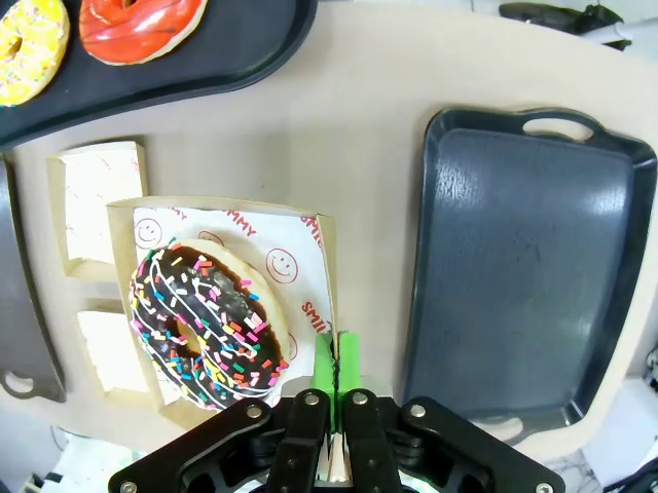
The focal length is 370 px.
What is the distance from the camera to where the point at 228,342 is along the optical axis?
0.488ft

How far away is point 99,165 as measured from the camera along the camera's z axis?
339mm

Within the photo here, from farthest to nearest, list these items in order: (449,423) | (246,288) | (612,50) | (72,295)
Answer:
(72,295) → (612,50) → (246,288) → (449,423)

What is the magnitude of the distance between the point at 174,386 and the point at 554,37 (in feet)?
1.386

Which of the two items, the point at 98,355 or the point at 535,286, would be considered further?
the point at 98,355

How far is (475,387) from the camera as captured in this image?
41.6 cm

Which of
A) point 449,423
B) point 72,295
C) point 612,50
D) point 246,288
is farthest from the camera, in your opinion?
point 72,295

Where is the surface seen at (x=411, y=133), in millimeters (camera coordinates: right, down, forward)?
(70, -111, 320)

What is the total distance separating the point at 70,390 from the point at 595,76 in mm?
809

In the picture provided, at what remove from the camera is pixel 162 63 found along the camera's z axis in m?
0.302

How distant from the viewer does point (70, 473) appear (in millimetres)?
541

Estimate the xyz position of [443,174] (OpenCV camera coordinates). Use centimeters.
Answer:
(10.3, -7.6, 33.4)

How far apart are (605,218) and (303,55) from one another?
360 millimetres

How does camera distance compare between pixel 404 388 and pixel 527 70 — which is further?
pixel 404 388

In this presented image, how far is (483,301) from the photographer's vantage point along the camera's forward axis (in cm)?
37.5

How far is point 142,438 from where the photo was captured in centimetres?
47.7

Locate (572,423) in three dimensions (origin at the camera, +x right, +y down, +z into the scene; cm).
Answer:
(33.7, 23.9, 41.5)

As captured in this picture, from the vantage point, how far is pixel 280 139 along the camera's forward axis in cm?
32.7

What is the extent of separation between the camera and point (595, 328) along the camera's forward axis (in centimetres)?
38.7

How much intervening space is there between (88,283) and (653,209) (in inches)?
26.63

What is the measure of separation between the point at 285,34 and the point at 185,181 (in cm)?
17.0

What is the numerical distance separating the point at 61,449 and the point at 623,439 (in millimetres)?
2142

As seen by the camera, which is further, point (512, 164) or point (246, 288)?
point (512, 164)
